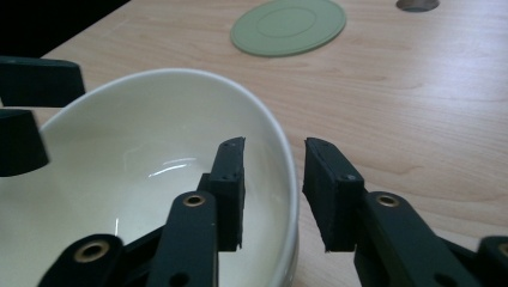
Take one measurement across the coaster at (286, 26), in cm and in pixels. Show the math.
Actual size ≈ 15.4 cm
Edge pixels: (233, 28), (342, 28)
Size in pixels = 342 - 233 = 109 px
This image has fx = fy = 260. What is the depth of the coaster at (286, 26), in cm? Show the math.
Depth = focal length * actual size / size in pixels = 260 * 15.4 / 109 = 36.7 cm
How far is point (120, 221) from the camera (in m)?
0.16
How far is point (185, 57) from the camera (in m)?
0.36
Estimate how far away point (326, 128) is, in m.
0.24
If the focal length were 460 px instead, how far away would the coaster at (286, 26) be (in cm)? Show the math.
Depth = focal length * actual size / size in pixels = 460 * 15.4 / 109 = 65.0 cm
